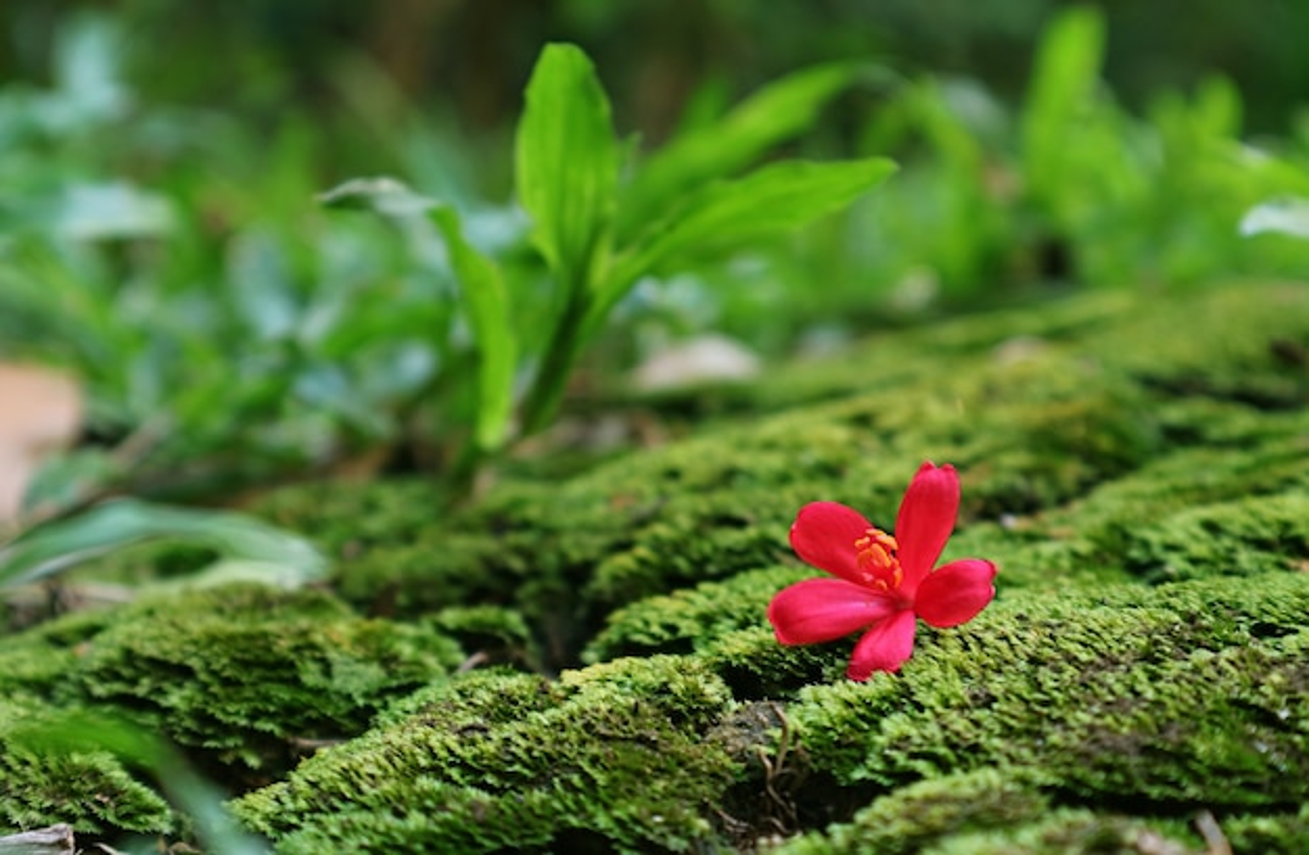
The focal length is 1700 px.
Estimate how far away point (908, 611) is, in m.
0.189
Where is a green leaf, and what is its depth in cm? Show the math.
Location: (743, 216)
Edges: (596, 297), (891, 162)
Apparent size = sqrt((891 - 596)**2 + (297 - 162)**2) = 324 px
Physical size ~ 4.6 cm
Depth = focal length * physical size / apparent size = 1700 * 4.6 / 324 = 24.1 cm
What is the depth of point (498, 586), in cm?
23.7
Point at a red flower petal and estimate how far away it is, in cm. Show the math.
Location: (824, 611)
Edges: (768, 617), (893, 603)
Apparent size = sqrt((893 - 768)**2 + (617 - 603)**2) = 126 px
Physical size ~ 1.4 cm
Depth = focal length * physical size / apparent size = 1700 * 1.4 / 126 = 18.9 cm
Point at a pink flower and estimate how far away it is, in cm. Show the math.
Location: (881, 575)
Edges: (774, 630), (952, 529)
Apparent size = sqrt((952 - 774)**2 + (630 - 529)**2) = 205 px
Physical size ~ 2.3 cm
Depth = focal length * physical size / apparent size = 1700 * 2.3 / 205 = 19.1 cm
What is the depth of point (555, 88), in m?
0.232
